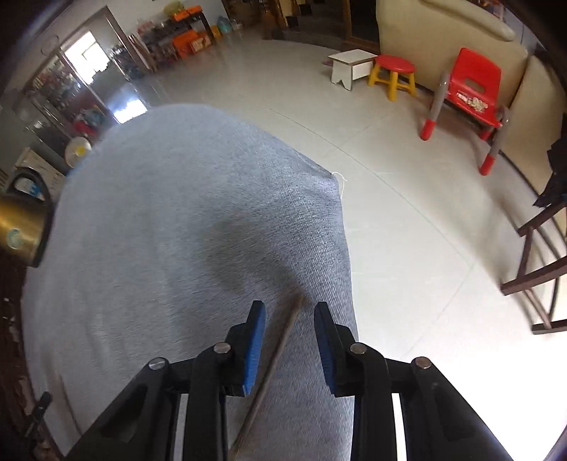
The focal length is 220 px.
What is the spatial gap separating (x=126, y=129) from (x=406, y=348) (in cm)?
106.5

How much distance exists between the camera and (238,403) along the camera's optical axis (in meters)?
0.138

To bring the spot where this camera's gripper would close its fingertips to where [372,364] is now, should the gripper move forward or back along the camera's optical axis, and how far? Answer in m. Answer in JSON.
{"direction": "back", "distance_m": 0.059}

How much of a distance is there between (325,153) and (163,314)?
97.1 centimetres

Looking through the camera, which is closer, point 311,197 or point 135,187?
point 311,197

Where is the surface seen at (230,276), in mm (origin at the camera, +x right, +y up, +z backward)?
(-46, -22, -173)

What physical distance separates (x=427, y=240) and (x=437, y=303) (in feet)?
0.836

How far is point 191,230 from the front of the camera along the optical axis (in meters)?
0.195

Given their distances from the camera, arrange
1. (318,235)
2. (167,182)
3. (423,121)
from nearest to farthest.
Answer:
1. (318,235)
2. (167,182)
3. (423,121)

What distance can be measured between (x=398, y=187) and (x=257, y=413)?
3.131ft

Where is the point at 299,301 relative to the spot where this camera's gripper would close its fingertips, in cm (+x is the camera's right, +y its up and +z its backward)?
(0.8, -0.2, -2.9)

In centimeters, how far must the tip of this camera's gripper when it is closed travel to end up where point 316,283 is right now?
3.9

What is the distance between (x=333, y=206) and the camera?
0.199 metres

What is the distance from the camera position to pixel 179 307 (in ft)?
0.566

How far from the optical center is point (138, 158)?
0.265 m

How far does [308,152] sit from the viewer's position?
960 millimetres

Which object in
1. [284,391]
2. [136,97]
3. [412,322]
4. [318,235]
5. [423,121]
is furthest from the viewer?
[136,97]

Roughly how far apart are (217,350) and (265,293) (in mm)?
88

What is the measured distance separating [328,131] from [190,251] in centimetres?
104.5

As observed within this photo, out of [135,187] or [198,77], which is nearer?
[135,187]

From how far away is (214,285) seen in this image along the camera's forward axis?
0.568ft

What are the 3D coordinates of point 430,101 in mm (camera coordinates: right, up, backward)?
(937, 973, -947)

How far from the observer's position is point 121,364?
164 mm

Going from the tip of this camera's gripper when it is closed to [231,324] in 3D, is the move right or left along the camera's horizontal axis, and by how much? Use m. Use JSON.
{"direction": "left", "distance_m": 0.045}

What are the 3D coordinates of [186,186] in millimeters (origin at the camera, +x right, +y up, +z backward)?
(-112, 71, -216)

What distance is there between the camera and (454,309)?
65.1 cm
